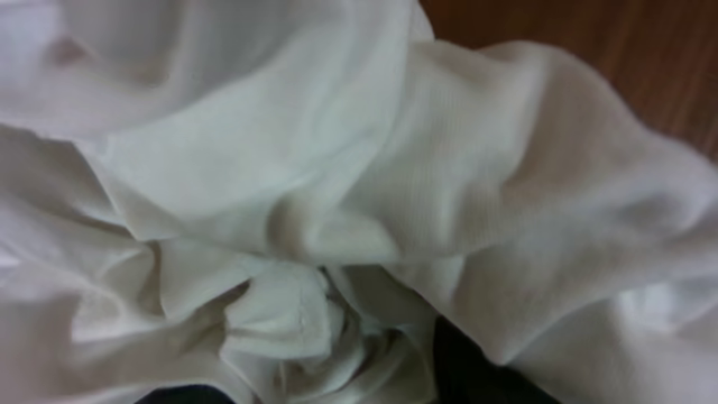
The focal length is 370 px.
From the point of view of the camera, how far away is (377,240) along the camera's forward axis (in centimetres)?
7.7

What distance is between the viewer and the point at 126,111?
7.1 centimetres

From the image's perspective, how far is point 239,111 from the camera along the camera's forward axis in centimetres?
7.2

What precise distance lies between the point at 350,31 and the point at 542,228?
0.056m

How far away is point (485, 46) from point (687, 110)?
8.1 centimetres

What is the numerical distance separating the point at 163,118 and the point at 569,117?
0.283 feet

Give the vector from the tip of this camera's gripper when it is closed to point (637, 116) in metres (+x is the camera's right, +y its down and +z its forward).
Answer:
(0.102, -0.065, 0.036)

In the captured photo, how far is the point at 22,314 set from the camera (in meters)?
0.093

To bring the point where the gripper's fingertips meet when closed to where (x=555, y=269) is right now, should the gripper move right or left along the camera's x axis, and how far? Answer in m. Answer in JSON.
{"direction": "right", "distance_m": 0.039}

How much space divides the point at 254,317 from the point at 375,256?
3.3cm

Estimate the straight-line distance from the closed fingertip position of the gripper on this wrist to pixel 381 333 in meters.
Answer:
0.008

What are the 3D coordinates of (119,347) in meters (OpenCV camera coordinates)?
(-0.059, 0.037, 0.090)

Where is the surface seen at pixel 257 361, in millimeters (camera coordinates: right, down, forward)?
(-23, 37, 84)

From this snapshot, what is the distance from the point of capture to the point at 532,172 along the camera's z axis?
7.7cm

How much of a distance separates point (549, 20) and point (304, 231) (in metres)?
0.120

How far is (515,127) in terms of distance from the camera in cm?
8.1

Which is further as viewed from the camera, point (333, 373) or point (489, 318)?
point (333, 373)

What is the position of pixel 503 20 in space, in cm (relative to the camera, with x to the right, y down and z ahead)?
(5.2, -6.3, 12.7)

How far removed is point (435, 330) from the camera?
0.294 feet

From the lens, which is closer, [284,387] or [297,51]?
[297,51]

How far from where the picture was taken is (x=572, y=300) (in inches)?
2.68

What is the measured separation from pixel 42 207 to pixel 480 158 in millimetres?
107

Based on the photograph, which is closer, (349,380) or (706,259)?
(706,259)

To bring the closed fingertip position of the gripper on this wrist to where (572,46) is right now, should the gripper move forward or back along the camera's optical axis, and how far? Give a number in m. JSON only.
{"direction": "forward", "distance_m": 0.035}

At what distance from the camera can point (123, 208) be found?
0.256 feet
